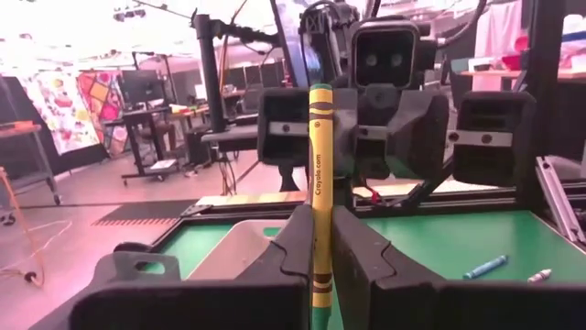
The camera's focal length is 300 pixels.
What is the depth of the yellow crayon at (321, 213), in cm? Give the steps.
Physical span: about 7.9 cm
Endpoints: (321, 84), (321, 307)
Span in pixels = 307 - 84 = 223 px
Distance = focal length * physical span / span in pixels = 300 * 7.9 / 223 = 10.6 cm
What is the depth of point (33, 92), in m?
4.441
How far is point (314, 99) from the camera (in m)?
0.109
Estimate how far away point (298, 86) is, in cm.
92.8
